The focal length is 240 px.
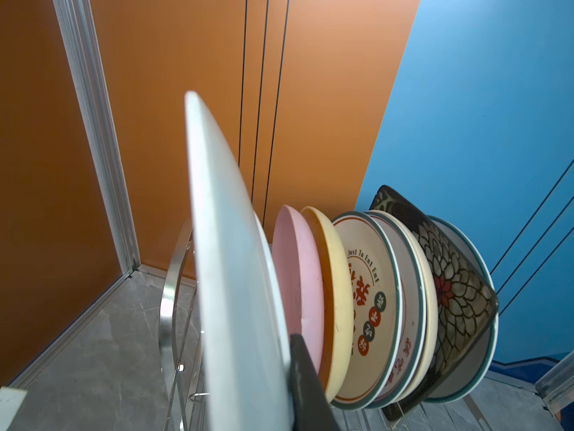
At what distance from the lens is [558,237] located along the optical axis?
0.50 m

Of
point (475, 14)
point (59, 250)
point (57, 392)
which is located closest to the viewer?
point (475, 14)

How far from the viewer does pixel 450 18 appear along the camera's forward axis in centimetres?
37.3

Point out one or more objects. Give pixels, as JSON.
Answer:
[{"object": "pink plate", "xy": [298, 279]}, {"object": "end plate", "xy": [231, 261]}]

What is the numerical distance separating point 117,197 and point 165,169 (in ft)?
0.59

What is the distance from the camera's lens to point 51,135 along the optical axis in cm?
46.7

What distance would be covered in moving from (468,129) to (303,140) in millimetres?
293

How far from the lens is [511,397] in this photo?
2.035ft

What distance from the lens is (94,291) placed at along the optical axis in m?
0.66

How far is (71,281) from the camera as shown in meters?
0.58

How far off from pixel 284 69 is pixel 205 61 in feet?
0.52

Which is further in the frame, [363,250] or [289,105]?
[289,105]

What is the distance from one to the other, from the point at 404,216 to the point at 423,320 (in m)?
0.13

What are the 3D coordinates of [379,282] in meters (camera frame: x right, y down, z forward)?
(0.095, 0.064, 0.258)

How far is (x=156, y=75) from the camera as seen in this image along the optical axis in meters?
0.49

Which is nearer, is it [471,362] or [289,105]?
[471,362]

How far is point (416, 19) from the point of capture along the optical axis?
1.246ft

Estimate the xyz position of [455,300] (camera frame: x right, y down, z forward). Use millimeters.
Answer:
(154, 73, 232)
